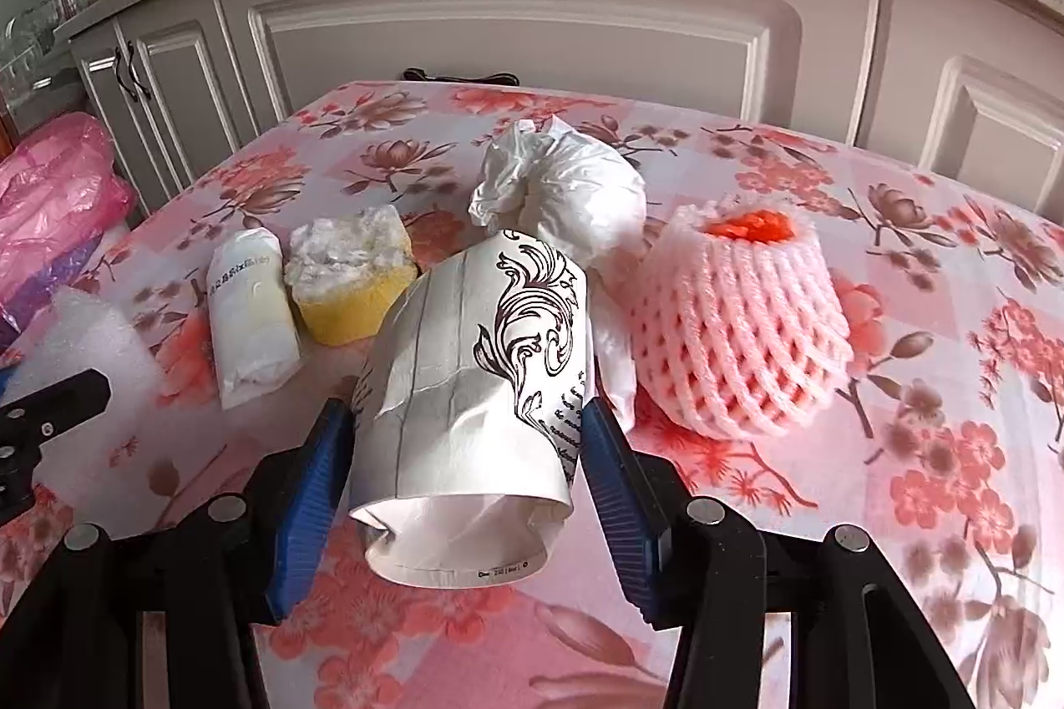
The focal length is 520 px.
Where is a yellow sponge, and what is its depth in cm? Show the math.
Position in the image: (347, 270)
Opposite edges: (292, 292), (412, 258)
Apparent size = √((412 - 292)² + (292 - 258)²) = 125 px
True size ≈ 5.2 cm
Distance from the camera = focal length × true size / apparent size = 520 × 5.2 / 125 = 21.6 cm
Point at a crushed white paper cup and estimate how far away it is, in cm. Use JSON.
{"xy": [473, 382], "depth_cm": 9.7}
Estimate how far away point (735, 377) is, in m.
0.133
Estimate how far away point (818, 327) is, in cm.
13.0
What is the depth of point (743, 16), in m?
0.304
